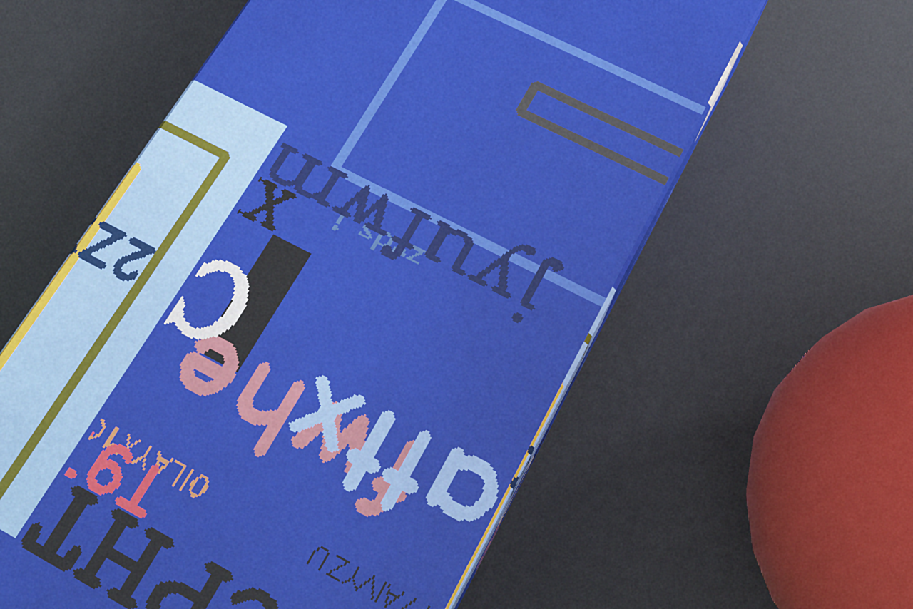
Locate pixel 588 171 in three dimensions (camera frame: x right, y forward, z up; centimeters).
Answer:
(2.4, 19.8, 2.4)

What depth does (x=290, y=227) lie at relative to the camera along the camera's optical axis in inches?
7.62

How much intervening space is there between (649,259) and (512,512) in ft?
0.20

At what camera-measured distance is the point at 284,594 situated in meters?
0.17

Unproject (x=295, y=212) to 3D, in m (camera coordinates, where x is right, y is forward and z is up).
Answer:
(-0.028, 0.194, 0.016)

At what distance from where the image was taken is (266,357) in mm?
186

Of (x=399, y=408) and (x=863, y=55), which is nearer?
(x=399, y=408)

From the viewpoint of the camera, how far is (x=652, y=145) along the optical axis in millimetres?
200

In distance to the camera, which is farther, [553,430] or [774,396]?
[553,430]

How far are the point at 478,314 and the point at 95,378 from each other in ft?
0.21

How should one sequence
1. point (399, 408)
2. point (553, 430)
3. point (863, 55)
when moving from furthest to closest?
1. point (863, 55)
2. point (553, 430)
3. point (399, 408)

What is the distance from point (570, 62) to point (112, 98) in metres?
0.11

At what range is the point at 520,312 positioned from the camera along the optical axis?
0.19 metres

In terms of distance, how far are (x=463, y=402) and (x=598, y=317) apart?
0.091ft

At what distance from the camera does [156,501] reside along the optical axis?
177 mm

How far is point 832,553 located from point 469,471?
57mm

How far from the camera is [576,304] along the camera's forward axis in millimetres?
189

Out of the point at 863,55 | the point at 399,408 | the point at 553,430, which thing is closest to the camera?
the point at 399,408

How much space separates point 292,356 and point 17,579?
55 mm

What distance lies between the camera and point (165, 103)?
24.8 centimetres

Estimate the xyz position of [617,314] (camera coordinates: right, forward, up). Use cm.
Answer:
(3.4, 23.3, -0.2)

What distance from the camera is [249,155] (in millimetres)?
198
